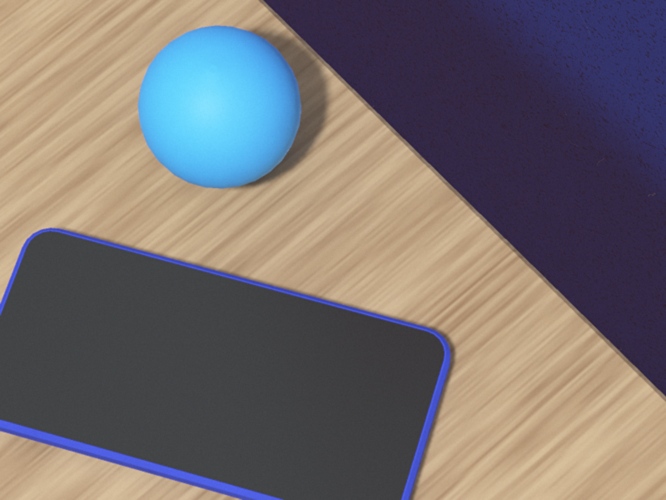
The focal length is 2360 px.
The range from the camera to the ball near <219, 107> is 795 mm.
The camera depth at the spot at pixel <325, 47> is 1689 mm.
The spot at pixel <507, 294> has a depth from the camera of 822 mm.
From the viewpoint of this photo, the spot at pixel <305, 332> is 810 mm away.
In camera coordinates, the spot at pixel <33, 328> has a depth of 814 mm.
